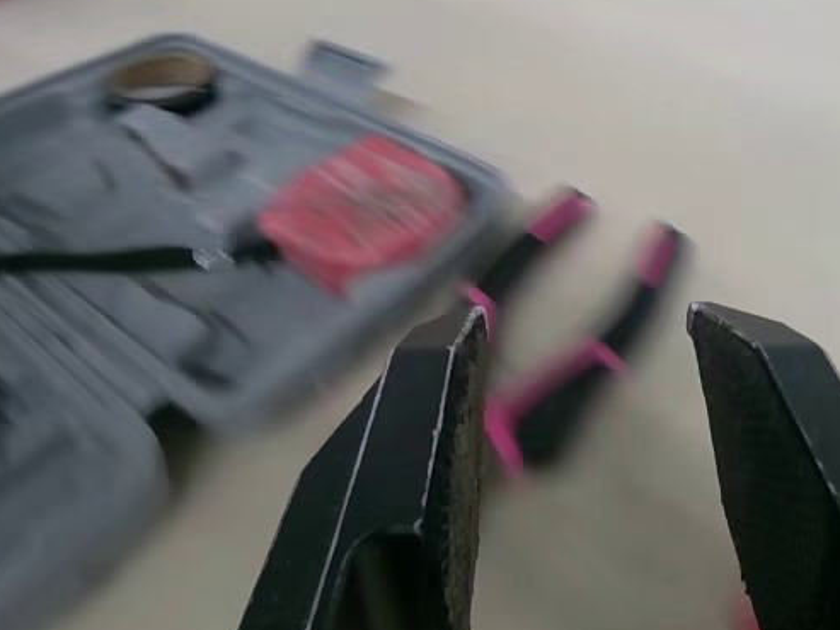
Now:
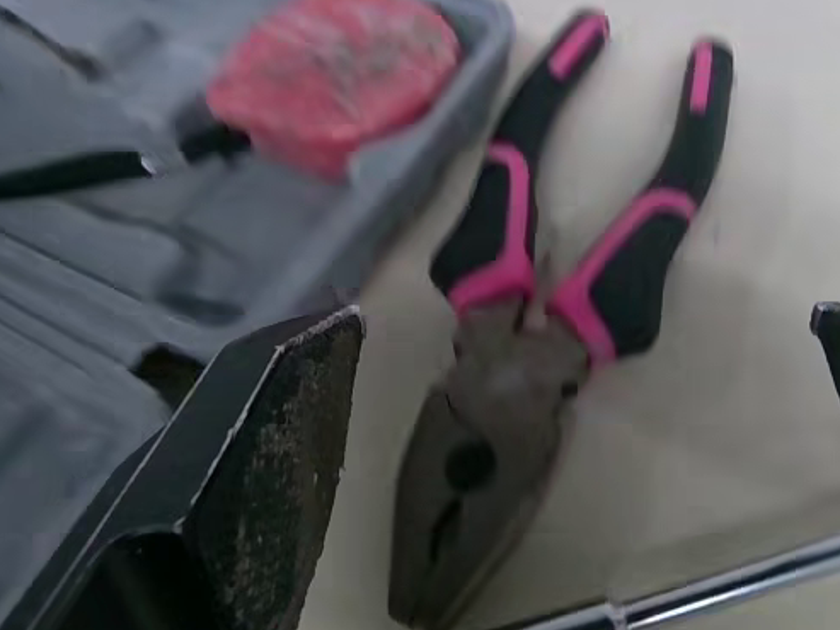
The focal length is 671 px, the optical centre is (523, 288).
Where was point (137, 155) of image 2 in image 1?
[194, 252]
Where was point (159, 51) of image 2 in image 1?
[234, 176]
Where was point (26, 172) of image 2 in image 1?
[111, 253]
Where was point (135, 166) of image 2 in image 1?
[191, 260]
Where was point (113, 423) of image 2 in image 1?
[117, 452]
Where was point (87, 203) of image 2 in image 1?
[149, 283]
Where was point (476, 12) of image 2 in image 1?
[482, 181]
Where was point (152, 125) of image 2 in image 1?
[213, 231]
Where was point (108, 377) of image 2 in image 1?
[123, 416]
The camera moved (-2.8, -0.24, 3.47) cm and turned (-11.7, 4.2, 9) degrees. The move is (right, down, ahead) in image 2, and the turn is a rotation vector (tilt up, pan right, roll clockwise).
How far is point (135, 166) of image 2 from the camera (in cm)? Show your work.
Match in image 1: (191, 260)
Lens distortion: small
With the camera's turn undone = (191, 260) rotated by (11.7, -4.2, -9) degrees = (108, 177)
Disparity in x = 108 − 135 = -27 px
Pixels from centre = 108 − 523 = -415 px
Depth = (focal length × move right − pixels from centre × move ahead) ÷ disparity = (671 × (-2.8) − (-415) × 3.47) ÷ (-27) = (-1878.8 − (-1440.05)) ÷ (-27) = -438.75 ÷ (-27) = 16.2 cm
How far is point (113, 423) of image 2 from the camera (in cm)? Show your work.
Match in image 1: (117, 452)
Lens distortion: small
With the camera's turn undone = (117, 452) rotated by (11.7, -4.2, -9) degrees = (85, 382)
Disparity in y = 382 − 423 = -41 px
Pixels from centre = 382 − 288 = 94 px
Depth = (focal length × move down − pixels from centre × move ahead) ÷ disparity = (671 × (-0.24) − 94 × 3.47) ÷ (-41) = (-161.04 − 326.18) ÷ (-41) = -487.22 ÷ (-41) = 11.9 cm
